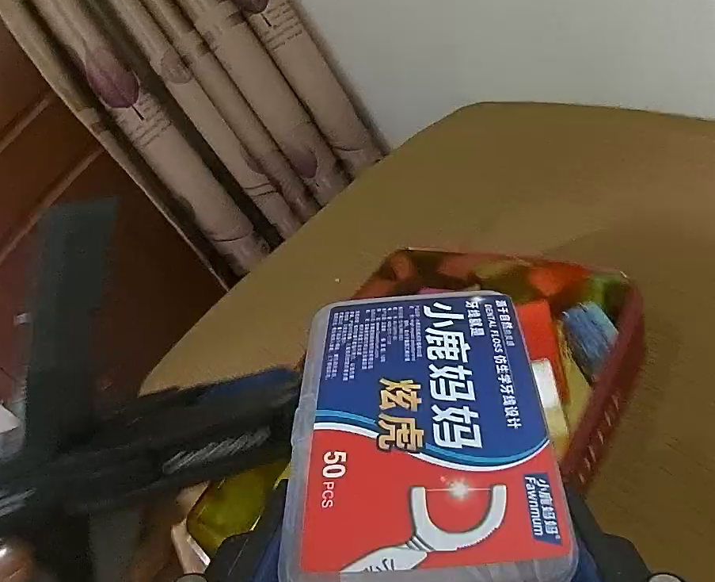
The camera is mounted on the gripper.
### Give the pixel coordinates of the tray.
(620, 373)

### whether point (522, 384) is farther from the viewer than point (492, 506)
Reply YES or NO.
YES.

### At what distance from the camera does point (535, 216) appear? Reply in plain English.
The depth is 40.0 cm.

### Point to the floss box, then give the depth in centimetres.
(425, 453), 9.7 cm

